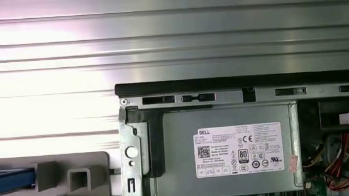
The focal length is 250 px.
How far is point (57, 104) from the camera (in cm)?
37.3
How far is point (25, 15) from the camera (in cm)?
37.9
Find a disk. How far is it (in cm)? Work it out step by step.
Pixel: (12, 180)
Opposite edges: (15, 170), (18, 190)
Span in pixels = sqrt((18 - 15)^2 + (190 - 170)^2) = 20 px
True span ≈ 2.4 cm
Depth = focal length * true span / span in pixels = 250 * 2.4 / 20 = 30.0 cm
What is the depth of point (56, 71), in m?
0.38
